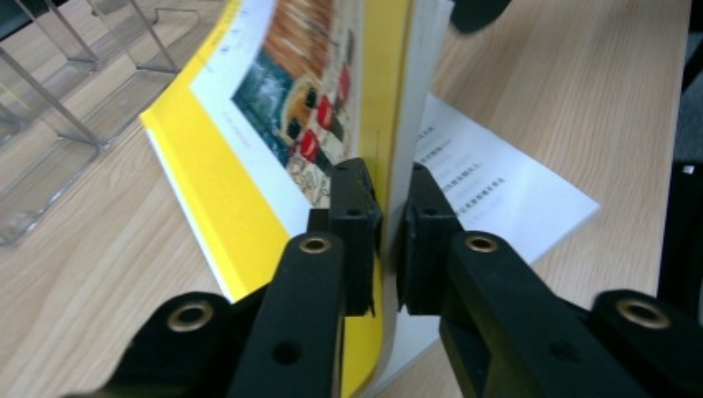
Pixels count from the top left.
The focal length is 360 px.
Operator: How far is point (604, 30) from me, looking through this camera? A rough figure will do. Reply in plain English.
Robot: About 9 inches from the camera.
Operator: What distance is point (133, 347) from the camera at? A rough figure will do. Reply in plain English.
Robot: Maybe 2 inches.
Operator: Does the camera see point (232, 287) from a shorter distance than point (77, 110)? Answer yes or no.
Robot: yes
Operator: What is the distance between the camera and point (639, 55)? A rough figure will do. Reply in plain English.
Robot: The depth is 8 inches.
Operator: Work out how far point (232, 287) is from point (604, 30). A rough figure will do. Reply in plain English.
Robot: 11 inches
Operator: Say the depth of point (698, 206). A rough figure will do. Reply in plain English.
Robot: Approximately 9 inches.
